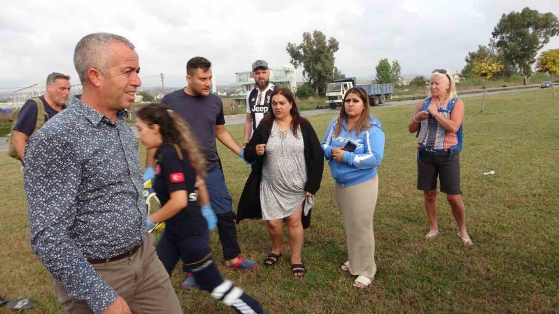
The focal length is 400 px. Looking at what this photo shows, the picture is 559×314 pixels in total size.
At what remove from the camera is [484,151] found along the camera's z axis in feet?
31.5

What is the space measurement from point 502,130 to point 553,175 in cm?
661

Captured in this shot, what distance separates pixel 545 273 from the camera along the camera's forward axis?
370 cm

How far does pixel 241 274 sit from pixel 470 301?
84.1 inches

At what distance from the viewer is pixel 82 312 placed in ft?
5.84

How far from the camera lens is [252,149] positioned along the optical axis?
13.0 feet

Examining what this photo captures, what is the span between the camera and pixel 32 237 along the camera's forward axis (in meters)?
1.48

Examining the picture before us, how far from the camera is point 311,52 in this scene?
5166 centimetres

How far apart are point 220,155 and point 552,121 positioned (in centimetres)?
1163

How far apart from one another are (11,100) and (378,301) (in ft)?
103

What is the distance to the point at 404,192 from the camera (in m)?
6.63

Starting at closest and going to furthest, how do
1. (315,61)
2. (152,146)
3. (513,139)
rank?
(152,146) < (513,139) < (315,61)

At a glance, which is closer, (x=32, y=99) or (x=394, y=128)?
(x=32, y=99)

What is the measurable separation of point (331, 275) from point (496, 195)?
360cm

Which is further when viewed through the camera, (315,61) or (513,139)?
(315,61)

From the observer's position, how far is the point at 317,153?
12.8ft

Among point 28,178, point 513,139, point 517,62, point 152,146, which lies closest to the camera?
point 28,178

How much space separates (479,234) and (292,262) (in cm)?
234

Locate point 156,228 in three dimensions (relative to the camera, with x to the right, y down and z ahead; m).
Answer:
(-1.53, 0.89, 4.94)

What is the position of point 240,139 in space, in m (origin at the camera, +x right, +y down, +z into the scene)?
(-1.43, -0.63, 14.59)

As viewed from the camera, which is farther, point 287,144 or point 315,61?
point 315,61

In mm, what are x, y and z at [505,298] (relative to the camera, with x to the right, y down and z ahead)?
(1919, 1203, 3363)

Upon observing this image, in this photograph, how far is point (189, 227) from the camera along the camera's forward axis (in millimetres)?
2682
